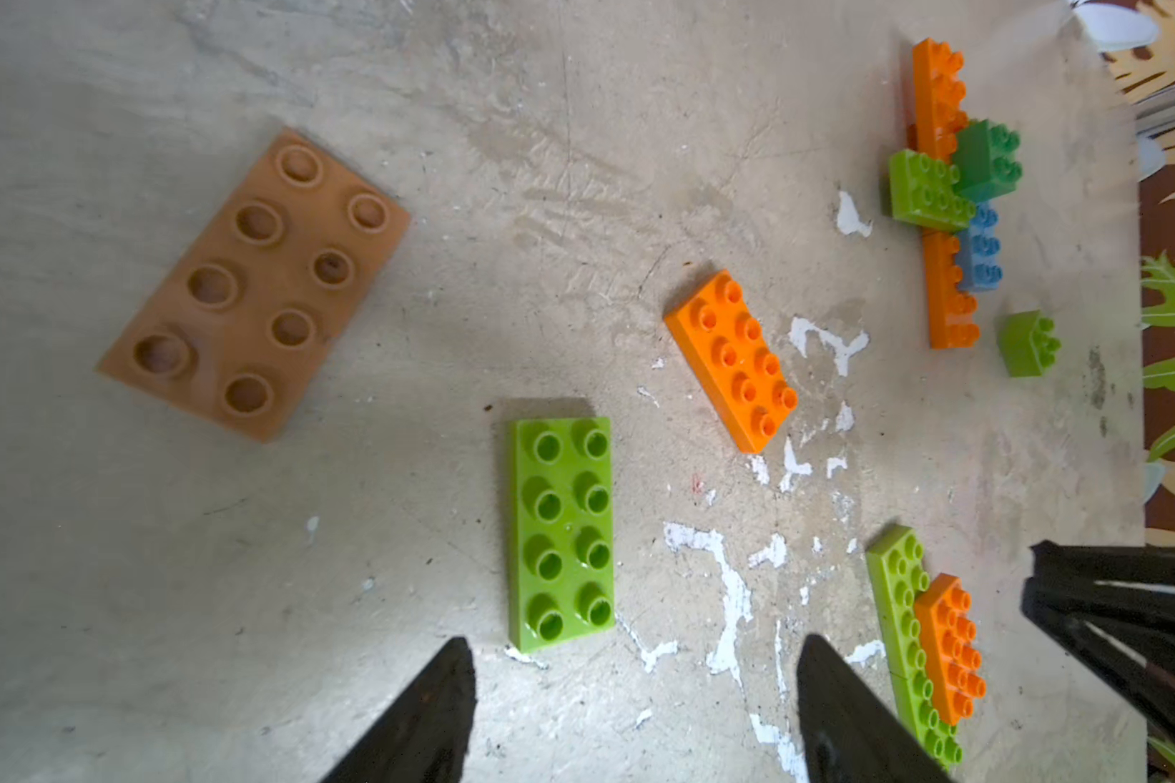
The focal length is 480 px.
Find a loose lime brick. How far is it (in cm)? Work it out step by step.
Position in the image: (563, 530)
Edge pixels: (508, 536), (613, 534)
Size in the image = √((613 − 508)² + (536 − 534)²) = 105 px
Physical size ≈ 3.3 cm
Depth = focal length × physical size / size in the image = 480 × 3.3 / 105 = 15.1 cm
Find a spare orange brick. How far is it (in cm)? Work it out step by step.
Position in the image: (734, 362)
Edge pixels: (694, 290), (777, 434)
Size in the image = √((777 − 694)² + (434 − 290)²) = 166 px
Physical size ≈ 6.3 cm
Depth = focal length × physical size / size in the image = 480 × 6.3 / 166 = 18.2 cm
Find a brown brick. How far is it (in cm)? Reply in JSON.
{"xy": [255, 283], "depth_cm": 10.9}
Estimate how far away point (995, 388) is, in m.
0.333
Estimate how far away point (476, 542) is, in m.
0.142
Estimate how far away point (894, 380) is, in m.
0.265
